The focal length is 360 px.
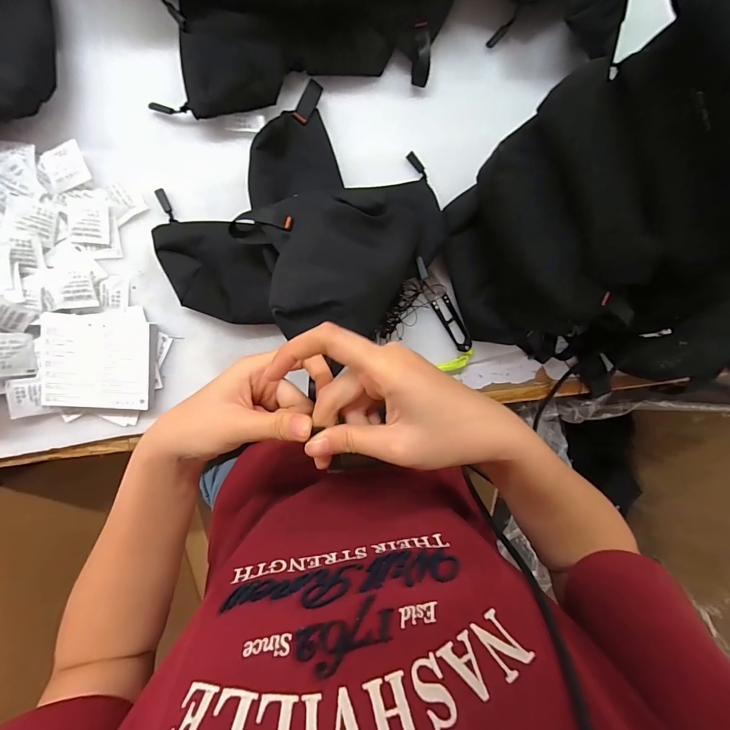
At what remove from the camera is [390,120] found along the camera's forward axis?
1.279 ft

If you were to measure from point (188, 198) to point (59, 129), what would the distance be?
13.4 cm

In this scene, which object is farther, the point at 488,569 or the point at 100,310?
the point at 100,310

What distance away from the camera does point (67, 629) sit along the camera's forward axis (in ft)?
0.899

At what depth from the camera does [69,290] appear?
1.174 ft

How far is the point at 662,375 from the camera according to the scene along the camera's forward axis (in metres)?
0.445

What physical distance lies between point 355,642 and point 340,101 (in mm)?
470

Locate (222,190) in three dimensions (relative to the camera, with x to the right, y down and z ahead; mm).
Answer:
(-152, -185, 381)

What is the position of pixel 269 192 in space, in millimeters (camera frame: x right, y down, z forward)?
(-90, -162, 337)

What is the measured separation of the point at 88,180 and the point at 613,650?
0.580 metres

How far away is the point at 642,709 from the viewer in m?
0.175

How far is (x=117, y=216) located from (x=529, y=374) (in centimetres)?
49.0

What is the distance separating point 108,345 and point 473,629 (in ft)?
1.303

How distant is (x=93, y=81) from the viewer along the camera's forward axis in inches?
14.04

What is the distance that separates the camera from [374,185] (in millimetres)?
377

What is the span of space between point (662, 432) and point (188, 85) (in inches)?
42.32

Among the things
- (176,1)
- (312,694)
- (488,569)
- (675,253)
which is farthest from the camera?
(176,1)

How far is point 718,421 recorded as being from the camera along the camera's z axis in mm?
701

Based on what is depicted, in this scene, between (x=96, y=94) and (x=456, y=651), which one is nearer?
(x=456, y=651)

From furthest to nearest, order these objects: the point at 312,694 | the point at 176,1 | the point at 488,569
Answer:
the point at 176,1
the point at 488,569
the point at 312,694

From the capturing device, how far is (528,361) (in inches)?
17.23

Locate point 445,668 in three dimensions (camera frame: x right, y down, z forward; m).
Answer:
(0.041, 0.156, 0.184)
